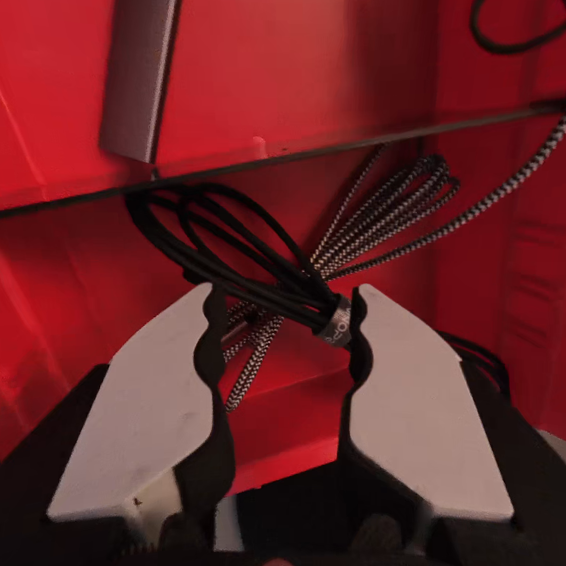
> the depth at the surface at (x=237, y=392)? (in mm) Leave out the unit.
180
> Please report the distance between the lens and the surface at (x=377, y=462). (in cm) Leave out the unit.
7
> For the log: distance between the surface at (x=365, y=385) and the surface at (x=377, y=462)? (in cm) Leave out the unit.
2
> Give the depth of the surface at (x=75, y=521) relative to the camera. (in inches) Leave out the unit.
2
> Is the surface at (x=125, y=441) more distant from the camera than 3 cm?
Yes
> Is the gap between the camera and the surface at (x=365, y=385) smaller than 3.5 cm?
No
